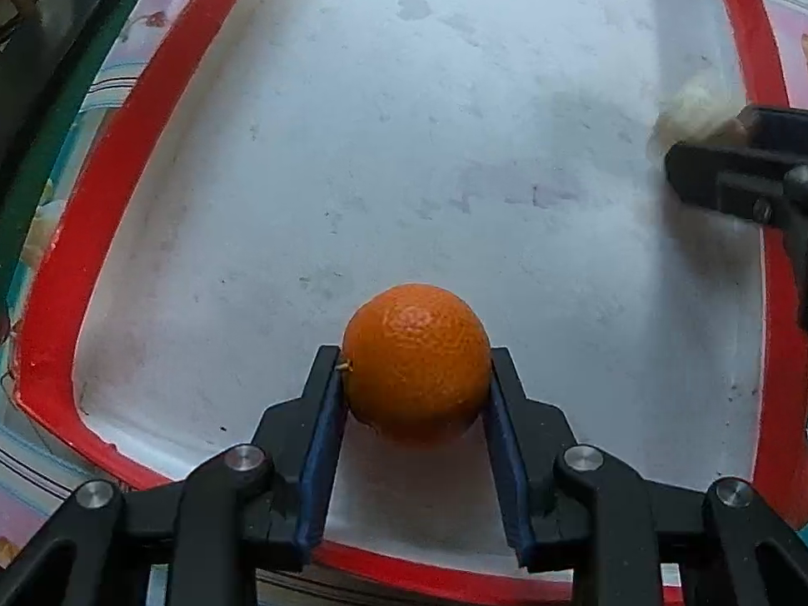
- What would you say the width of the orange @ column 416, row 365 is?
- 3 centimeters.
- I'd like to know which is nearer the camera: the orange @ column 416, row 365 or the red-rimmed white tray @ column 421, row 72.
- The orange.
